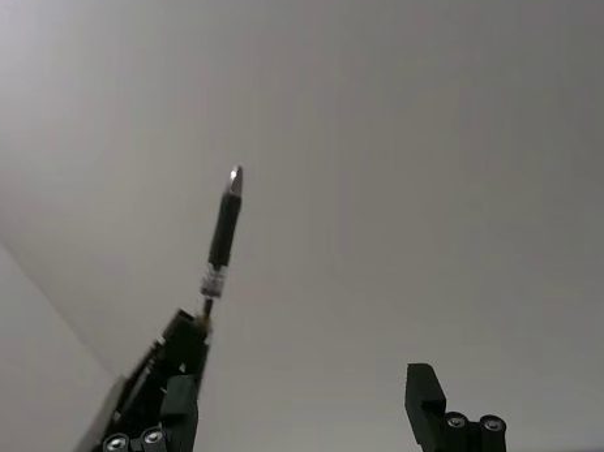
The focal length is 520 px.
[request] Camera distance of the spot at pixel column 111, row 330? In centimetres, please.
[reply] 78.3 centimetres
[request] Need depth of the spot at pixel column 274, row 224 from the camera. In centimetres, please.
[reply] 45.3 centimetres
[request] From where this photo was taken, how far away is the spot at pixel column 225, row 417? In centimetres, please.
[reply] 73.9 centimetres
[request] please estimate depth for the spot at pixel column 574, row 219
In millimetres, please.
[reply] 309 millimetres
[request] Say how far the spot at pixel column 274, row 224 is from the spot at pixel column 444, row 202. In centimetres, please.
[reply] 15.9 centimetres
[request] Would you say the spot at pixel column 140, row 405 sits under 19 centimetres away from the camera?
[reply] No
